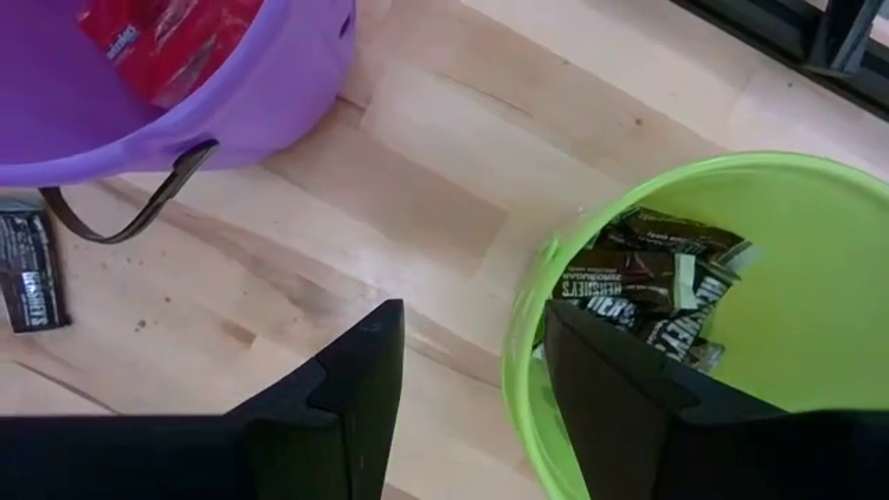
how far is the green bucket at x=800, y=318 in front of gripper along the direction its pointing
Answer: Approx. 3.2 in.
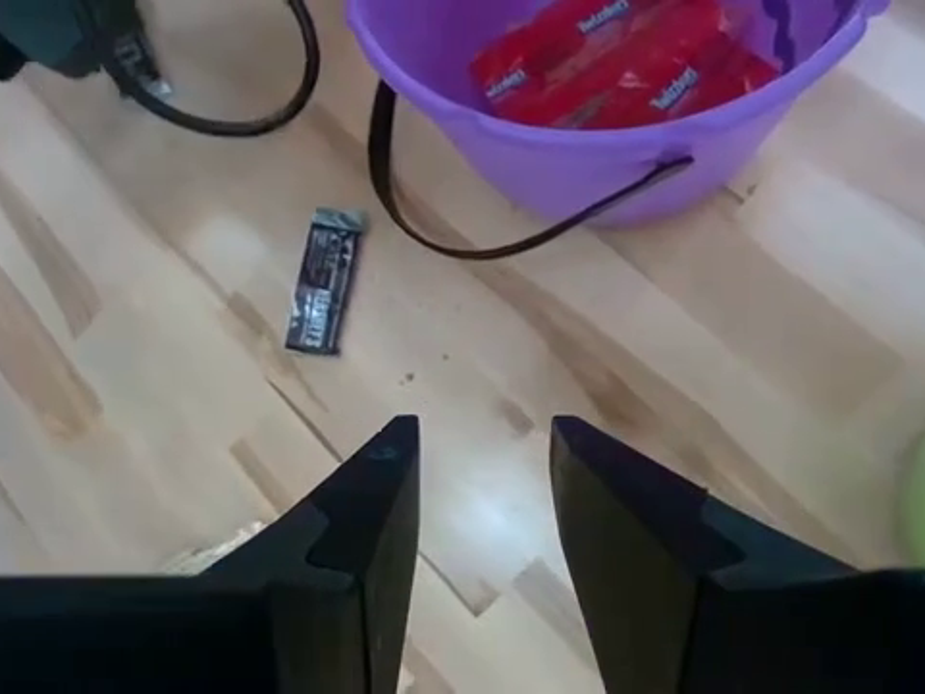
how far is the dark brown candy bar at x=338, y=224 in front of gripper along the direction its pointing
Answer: Approx. 9.7 in.
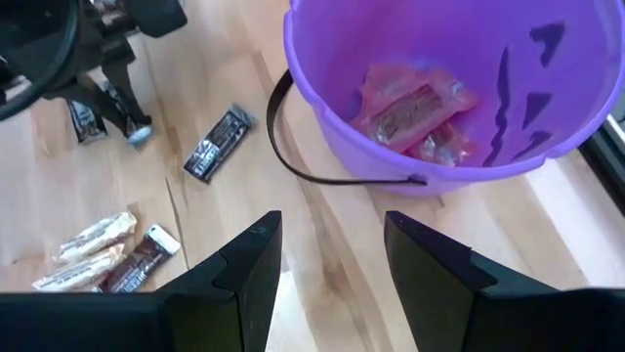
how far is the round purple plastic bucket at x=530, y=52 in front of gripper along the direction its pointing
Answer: Approx. 5.6 in.
